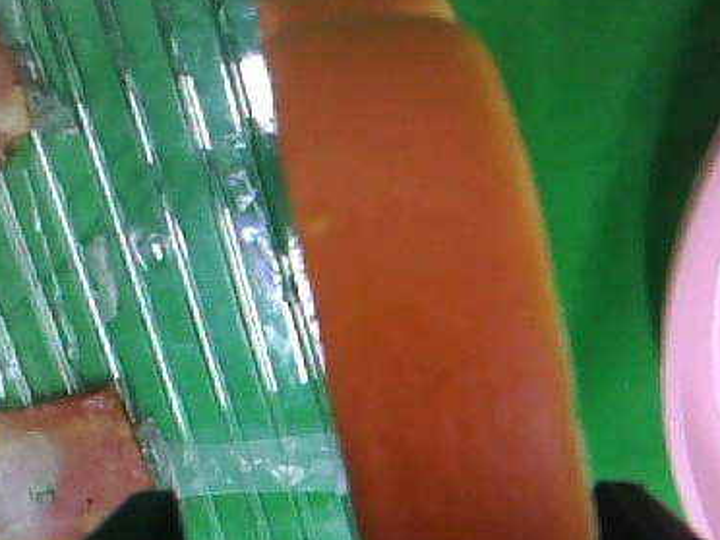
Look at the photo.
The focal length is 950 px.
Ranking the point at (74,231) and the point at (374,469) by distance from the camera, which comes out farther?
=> The point at (74,231)
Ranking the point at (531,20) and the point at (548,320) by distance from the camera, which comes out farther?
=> The point at (531,20)
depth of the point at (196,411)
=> Around 21.8 cm
